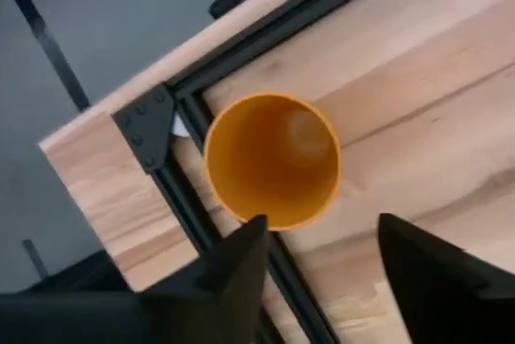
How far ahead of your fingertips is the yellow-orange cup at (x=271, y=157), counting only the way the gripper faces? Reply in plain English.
The approach-axis offset between the TCP and the yellow-orange cup at (x=271, y=157) is 0.149 m.

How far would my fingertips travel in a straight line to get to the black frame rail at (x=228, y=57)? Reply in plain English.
Distance from the fingertips to the black frame rail at (x=228, y=57): 0.192 m.

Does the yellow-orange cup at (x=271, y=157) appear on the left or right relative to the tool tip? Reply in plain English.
To reach the yellow-orange cup at (x=271, y=157), the hand has to go left.

